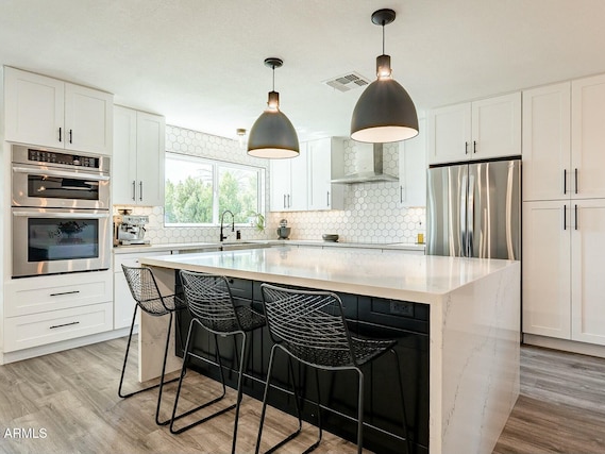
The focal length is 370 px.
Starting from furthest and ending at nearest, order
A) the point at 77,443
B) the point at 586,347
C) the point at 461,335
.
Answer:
1. the point at 586,347
2. the point at 77,443
3. the point at 461,335

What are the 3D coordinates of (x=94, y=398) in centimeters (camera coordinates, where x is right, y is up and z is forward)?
(-135, -111, 243)

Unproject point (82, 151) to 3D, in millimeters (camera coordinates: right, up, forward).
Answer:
(-2080, 714, 3546)

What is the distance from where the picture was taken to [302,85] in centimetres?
345

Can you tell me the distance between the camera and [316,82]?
3.36 meters

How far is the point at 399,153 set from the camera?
15.6ft

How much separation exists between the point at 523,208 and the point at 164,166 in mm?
3943

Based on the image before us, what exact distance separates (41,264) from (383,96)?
125 inches

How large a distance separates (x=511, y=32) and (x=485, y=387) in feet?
7.43

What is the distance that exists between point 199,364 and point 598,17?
11.8 feet

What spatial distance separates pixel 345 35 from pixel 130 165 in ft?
9.25

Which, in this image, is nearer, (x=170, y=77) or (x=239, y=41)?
(x=239, y=41)

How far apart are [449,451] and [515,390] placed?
4.31 ft

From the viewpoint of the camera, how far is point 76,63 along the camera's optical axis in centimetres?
305

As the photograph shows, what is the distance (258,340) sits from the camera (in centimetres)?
234

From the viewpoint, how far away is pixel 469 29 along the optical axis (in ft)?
7.99

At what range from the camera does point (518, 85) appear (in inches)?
133

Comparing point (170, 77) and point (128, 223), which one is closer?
point (170, 77)

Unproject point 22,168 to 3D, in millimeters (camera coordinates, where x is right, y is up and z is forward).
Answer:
(-2355, 493, 3171)

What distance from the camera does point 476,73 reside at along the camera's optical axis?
10.3 ft

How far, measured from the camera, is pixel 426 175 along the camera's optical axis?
4076 mm

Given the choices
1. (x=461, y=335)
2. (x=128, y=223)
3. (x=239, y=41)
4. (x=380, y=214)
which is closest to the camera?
(x=461, y=335)

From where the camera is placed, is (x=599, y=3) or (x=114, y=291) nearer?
(x=599, y=3)
